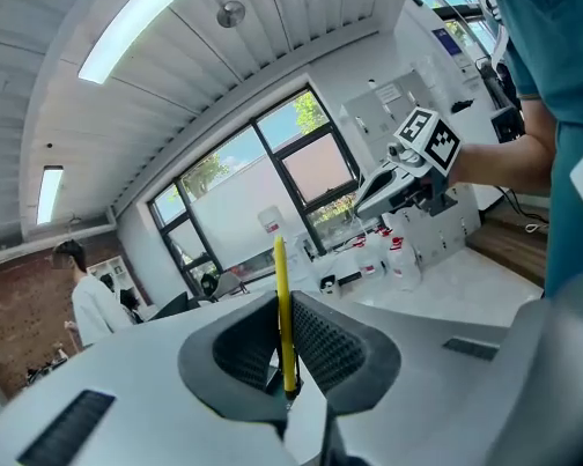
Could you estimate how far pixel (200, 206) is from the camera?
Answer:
About 3.03 m
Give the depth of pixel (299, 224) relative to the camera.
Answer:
About 2.83 m
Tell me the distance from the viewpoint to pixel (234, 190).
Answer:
About 2.84 m
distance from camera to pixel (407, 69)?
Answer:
About 1.59 m
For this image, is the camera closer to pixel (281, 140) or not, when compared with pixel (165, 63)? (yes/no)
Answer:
No
